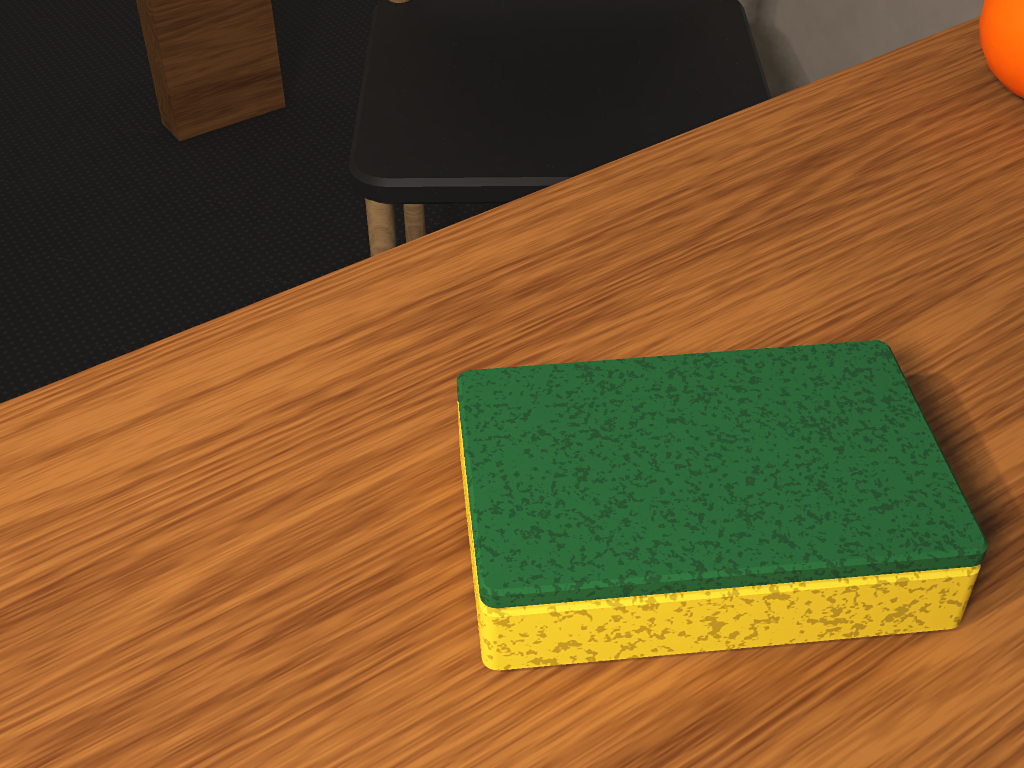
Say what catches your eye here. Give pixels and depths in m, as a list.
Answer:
- sponge (707, 505): 0.288 m

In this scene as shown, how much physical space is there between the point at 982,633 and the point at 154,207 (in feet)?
6.20

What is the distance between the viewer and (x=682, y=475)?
11.63 inches

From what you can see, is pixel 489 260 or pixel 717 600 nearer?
pixel 717 600

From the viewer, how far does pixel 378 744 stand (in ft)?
0.91

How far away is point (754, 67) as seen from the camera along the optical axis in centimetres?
141.3

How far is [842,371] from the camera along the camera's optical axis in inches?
12.67

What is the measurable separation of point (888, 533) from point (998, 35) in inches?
9.77

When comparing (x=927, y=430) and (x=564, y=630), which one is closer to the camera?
(x=564, y=630)

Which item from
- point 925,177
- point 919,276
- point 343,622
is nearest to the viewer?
point 343,622

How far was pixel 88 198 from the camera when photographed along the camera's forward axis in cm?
205.3

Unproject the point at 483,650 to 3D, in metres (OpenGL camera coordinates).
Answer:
(-0.006, -0.059, -0.286)

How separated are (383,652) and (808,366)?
126 millimetres

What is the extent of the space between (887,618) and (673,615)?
5.0 centimetres

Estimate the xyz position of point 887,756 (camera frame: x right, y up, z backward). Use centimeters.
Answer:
(8.0, -7.9, -27.4)

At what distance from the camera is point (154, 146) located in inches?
85.34

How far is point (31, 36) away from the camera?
97.07 inches

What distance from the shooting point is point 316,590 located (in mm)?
308
